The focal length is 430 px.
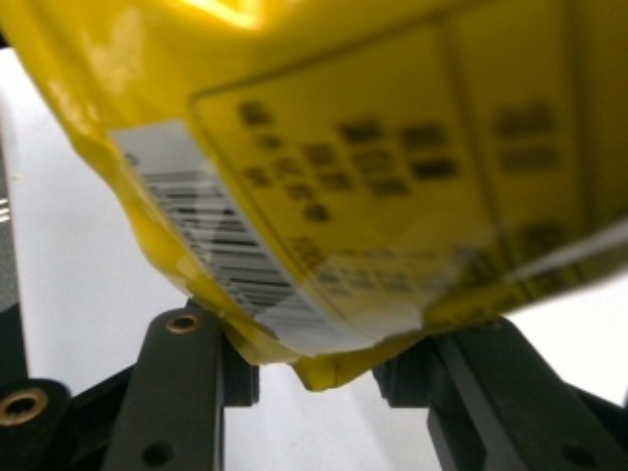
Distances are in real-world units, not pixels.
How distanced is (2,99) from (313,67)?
1.085ft

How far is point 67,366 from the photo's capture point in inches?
6.44

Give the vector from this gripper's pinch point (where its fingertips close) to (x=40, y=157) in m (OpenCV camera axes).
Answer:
(-0.161, -0.053, 0.126)

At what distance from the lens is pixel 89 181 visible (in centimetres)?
22.9

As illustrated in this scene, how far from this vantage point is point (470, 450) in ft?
0.223

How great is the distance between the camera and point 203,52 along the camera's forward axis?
0.113 ft

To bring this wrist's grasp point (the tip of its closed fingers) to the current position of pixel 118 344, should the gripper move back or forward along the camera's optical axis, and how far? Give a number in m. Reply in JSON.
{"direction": "forward", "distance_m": 0.058}

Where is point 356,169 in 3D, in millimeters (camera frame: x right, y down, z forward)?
(4, -6, 39)

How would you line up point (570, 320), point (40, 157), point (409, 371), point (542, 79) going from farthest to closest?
point (40, 157) > point (570, 320) > point (409, 371) > point (542, 79)

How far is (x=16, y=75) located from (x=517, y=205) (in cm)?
36.2

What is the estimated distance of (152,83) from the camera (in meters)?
0.038

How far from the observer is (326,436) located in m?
0.154

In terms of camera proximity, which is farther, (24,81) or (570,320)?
(24,81)

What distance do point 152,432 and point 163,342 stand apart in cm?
1.8

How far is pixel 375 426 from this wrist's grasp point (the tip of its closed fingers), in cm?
8.1

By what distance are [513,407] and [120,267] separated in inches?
7.11

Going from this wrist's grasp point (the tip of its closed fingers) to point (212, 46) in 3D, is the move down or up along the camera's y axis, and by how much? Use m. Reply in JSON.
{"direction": "up", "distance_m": 0.022}

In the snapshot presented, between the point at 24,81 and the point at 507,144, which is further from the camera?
the point at 24,81

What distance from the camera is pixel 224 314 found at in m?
0.072

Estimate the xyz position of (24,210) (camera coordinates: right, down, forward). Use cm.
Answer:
(-15.4, -1.3, 21.3)

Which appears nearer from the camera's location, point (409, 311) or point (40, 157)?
point (409, 311)

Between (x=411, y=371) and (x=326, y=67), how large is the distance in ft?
0.208

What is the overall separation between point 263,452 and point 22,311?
122mm

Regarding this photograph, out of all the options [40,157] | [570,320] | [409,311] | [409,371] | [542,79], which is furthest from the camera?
[40,157]

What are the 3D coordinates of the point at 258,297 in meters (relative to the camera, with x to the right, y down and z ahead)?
(-0.008, 0.009, 0.060)

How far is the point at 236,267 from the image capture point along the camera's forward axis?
55mm

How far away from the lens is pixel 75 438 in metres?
0.057
